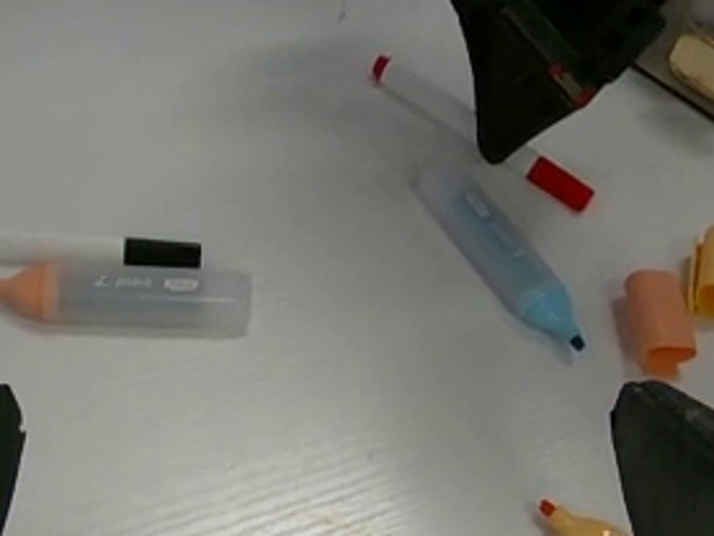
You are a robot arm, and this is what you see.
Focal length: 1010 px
Query: the camera and the surface at (351, 295) less than 25 cm apart? Write 1 for yes and 0 for no.
Result: 0
Query: Do you think the surface at (143, 349) or the surface at (681, 29) is closer to the camera? Reply in plain English.
Result: The surface at (143, 349), by the look of it.
Query: Can you tell how much farther the camera is from the surface at (70, 480) than from the surface at (702, 490), in centimeters? Reply in plain English.
Result: 22.6 cm more distance.
Query: Find the distance between the surface at (449, 235) and the camera. Report lengths in centimeters. Reply in plain English.
Result: It's 43.5 cm away.
Query: depth of the surface at (24, 207)
Report lengths in centimeters. Reply in plain English.
Result: The camera is 40.5 cm from the surface at (24, 207).
Query: what's the real distance the surface at (24, 207) to the surface at (143, 349)
Report lengths in centimeters. Reply in plain English.
Result: ~8.2 cm
